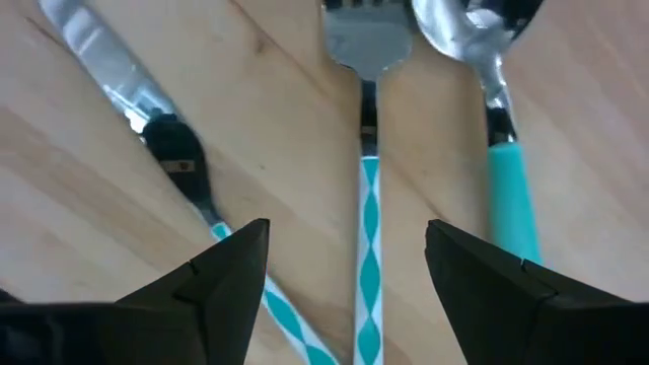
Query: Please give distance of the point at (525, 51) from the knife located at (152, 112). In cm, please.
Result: 13.5
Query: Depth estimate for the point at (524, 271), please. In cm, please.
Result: 7.0
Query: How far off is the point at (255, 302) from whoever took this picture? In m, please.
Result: 0.092
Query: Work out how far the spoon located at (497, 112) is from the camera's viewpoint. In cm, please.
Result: 11.5
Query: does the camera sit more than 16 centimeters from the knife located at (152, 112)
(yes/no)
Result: no
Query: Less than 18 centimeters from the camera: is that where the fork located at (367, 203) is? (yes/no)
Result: yes
